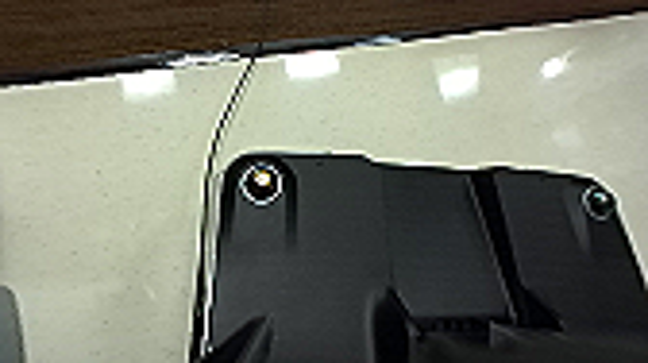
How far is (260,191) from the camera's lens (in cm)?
44.3

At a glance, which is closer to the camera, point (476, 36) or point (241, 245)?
point (241, 245)

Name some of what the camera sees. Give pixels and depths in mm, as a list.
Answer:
- pale glossy floor (98, 222): 651 mm

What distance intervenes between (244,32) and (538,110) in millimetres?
821

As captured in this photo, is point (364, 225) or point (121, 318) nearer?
point (364, 225)

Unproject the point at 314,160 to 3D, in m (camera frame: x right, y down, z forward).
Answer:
(-0.013, -0.029, 0.478)

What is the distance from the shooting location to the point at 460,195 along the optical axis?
563 mm

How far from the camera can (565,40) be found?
1089 mm

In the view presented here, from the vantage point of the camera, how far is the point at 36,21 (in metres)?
0.716

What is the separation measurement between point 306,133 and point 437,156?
33.2cm

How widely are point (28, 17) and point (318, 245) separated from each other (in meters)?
0.776

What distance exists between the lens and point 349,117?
2.734 ft

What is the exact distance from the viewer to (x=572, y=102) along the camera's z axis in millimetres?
1027

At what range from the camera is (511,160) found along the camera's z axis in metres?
0.918

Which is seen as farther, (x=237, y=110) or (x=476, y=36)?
(x=476, y=36)

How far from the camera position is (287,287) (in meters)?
0.417

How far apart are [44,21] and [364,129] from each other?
28.08 inches

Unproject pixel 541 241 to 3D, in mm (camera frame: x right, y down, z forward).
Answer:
(325, 89, 522)
